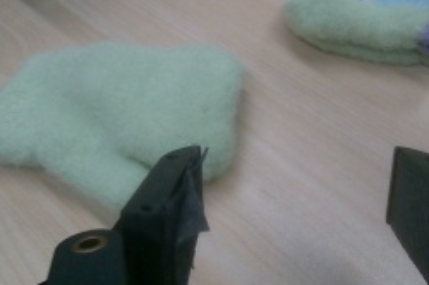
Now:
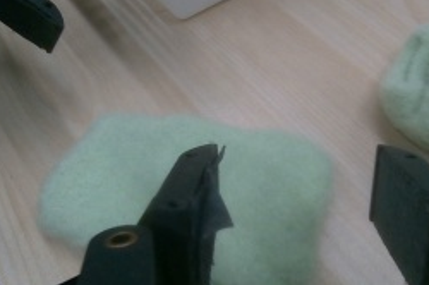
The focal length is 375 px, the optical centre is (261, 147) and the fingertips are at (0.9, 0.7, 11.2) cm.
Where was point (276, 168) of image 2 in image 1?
[191, 69]
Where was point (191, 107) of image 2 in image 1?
[114, 40]
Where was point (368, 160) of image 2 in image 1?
[279, 67]
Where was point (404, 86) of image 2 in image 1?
out of view
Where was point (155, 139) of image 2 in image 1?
[80, 62]
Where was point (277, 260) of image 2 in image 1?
[195, 134]
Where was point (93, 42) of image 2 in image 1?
[18, 8]
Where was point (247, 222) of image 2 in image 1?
[168, 108]
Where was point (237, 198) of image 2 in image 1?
[158, 92]
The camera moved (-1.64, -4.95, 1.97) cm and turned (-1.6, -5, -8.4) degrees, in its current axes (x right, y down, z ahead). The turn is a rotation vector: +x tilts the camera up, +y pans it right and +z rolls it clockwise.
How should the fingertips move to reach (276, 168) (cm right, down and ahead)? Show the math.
Same point in image 1: (191, 69)
Lens distortion: small
Without the rotation = (191, 69) rotated by (1.6, 5, 8.4) degrees = (237, 52)
Shift in y = 52 - 168 = -116 px
Pixels from centre = 52 - 147 = -95 px
Depth = (focal length * move down - pixels from centre * move ahead) / shift = (375 * (-4.95) - (-95) * 1.97) / (-116) = (-1856.25 - (-187.15)) / (-116) = -1669.1 / (-116) = 14.4 cm
Right of the camera = (x - centre x) * depth / focal length = (276 - 261) * 14.4 / 375 = 0.6 cm
Down from the camera = (y - centre y) * depth / focal length = (168 - 147) * 14.4 / 375 = 0.8 cm
From the fingertips = (right, down, depth) - fingertips = (0.6, 0.8, 14.4) - (0.9, 0.7, 11.2) = (-0.3, 0.1, 3.2) cm
Would the fingertips close on that exact spot? no
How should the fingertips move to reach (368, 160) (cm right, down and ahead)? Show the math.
Same point in image 1: (279, 67)
Lens distortion: small
Without the rotation = (279, 67) rotated by (1.6, 5, 8.4) degrees = (325, 61)
Shift in y = 61 - 160 = -99 px
Pixels from centre = 61 - 147 = -86 px
Depth = (focal length * move down - pixels from centre * move ahead) / shift = (375 * (-4.95) - (-86) * 1.97) / (-99) = (-1856.25 - (-169.42)) / (-99) = -1686.83 / (-99) = 17.0 cm
Right of the camera = (x - centre x) * depth / focal length = (368 - 261) * 17.0 / 375 = 4.9 cm
Down from the camera = (y - centre y) * depth / focal length = (160 - 147) * 17.0 / 375 = 0.6 cm
From the fingertips = (right, down, depth) - fingertips = (4.9, 0.6, 17.0) - (0.9, 0.7, 11.2) = (4.0, -0.1, 5.8) cm
Would the fingertips close on that exact spot? no
